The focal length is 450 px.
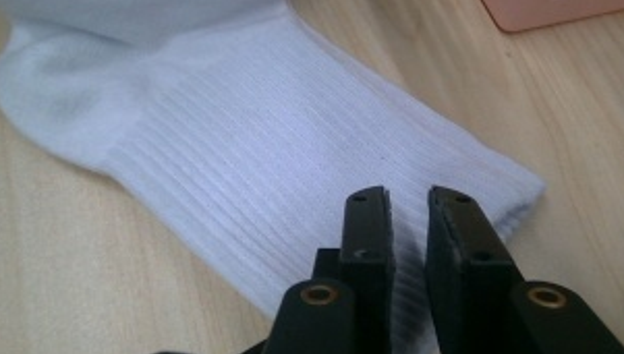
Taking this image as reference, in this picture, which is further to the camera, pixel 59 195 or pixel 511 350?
pixel 59 195

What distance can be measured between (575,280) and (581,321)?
0.074 meters

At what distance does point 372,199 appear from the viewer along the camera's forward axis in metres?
0.092

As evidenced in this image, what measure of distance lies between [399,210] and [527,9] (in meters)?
0.088

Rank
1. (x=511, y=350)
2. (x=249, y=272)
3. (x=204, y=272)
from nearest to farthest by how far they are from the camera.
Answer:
(x=511, y=350)
(x=249, y=272)
(x=204, y=272)

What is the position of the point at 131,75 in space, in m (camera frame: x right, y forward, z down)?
(-0.050, 0.134, -0.028)

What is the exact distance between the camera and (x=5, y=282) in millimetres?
124

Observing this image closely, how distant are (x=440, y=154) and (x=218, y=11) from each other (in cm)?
7.8

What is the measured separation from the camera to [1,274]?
12.5cm

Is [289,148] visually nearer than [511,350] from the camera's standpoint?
No

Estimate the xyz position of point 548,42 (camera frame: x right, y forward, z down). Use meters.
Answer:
(0.086, 0.156, -0.049)

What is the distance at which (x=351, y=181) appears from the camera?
0.379 feet

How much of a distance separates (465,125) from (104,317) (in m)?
0.117

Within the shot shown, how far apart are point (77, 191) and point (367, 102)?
0.283ft

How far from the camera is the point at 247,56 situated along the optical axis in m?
0.141

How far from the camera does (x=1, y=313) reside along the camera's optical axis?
12.1cm

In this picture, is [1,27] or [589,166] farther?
[1,27]

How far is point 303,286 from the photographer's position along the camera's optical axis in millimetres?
70

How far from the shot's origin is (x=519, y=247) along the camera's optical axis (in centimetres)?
12.0

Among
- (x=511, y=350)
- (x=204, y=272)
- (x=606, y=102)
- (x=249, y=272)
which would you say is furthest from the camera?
(x=606, y=102)

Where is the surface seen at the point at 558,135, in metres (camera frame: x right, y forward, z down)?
(0.081, 0.140, -0.014)

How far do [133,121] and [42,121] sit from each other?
2.5 cm

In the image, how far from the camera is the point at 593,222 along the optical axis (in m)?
0.127
